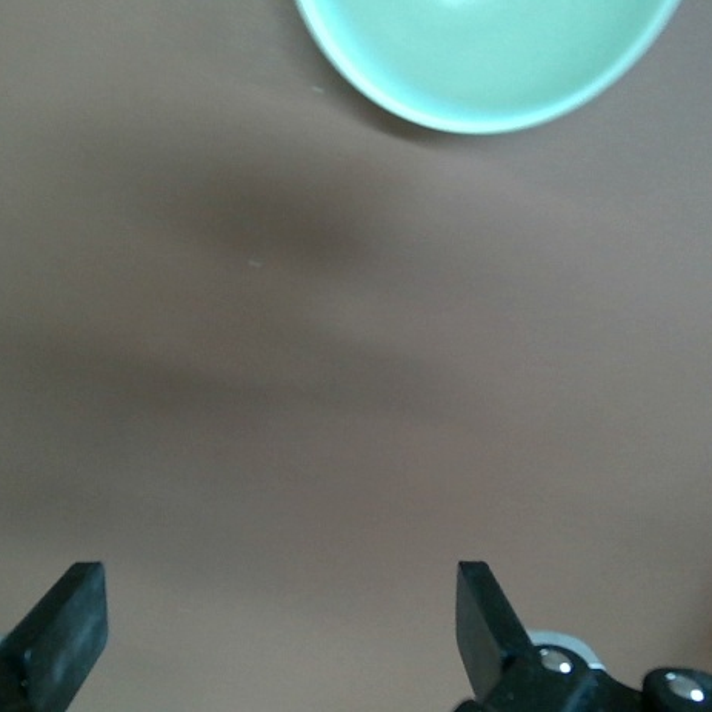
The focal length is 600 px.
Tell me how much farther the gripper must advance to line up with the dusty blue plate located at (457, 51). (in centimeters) 9.7cm or so.
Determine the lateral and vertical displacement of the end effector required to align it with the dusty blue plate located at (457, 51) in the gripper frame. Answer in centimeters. The gripper should go 6.7cm right and 17.8cm up.
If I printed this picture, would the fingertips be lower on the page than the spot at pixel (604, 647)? No.
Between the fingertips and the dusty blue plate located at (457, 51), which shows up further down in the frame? In the frame, the fingertips appear further down.
